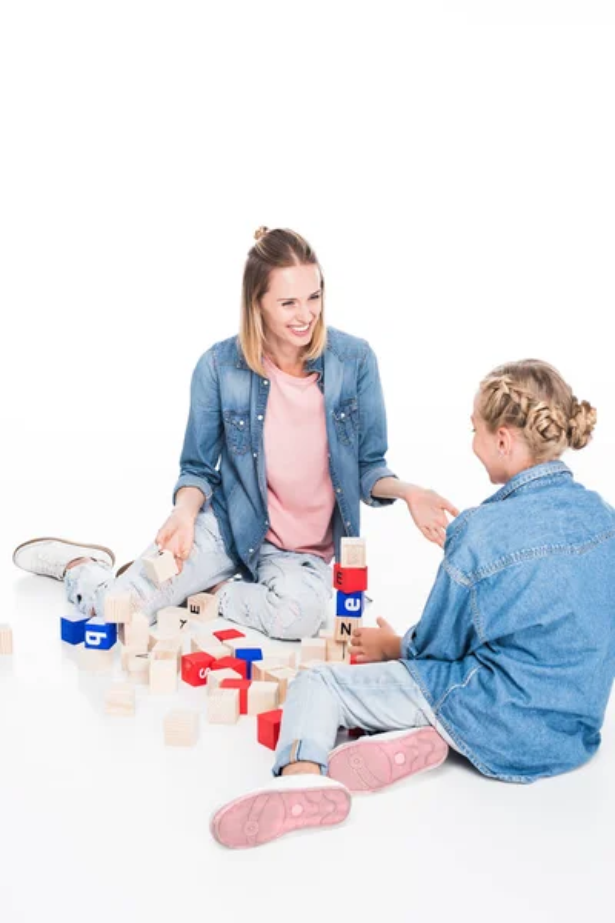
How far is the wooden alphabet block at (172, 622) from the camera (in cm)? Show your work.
Edge pixels: (156, 620), (188, 620)
Actual size ≈ 8.8 cm
Size in the image = 188 − 156 = 32 px
Focal length ≈ 1100 px
Depth = focal length × actual size ÷ size in the image = 1100 × 8.8 ÷ 32 = 302.5 cm
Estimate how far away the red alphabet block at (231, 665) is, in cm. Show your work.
Edge pixels: (211, 665), (247, 674)
Actual size ≈ 8.8 cm
Size in the image = √((247 − 211)² + (674 − 665)²) = 37 px
Depth = focal length × actual size ÷ size in the image = 1100 × 8.8 ÷ 37 = 261.6 cm
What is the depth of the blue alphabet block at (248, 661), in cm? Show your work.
Edge pixels: (248, 647), (248, 679)
Actual size ≈ 7.9 cm
Size in the image = 679 − 647 = 32 px
Depth = focal length × actual size ÷ size in the image = 1100 × 7.9 ÷ 32 = 271.6 cm
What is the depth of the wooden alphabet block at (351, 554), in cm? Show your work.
Edge pixels: (353, 537), (353, 568)
Actual size ≈ 7.9 cm
Size in the image = 568 − 537 = 31 px
Depth = focal length × actual size ÷ size in the image = 1100 × 7.9 ÷ 31 = 280.3 cm
